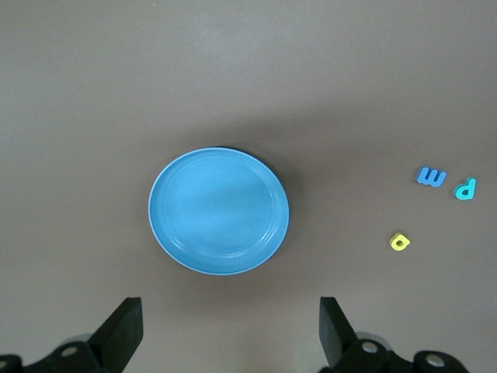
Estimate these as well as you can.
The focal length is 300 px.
Operator: narrower than 0.14 meters, the blue plate?
Robot: Nope.
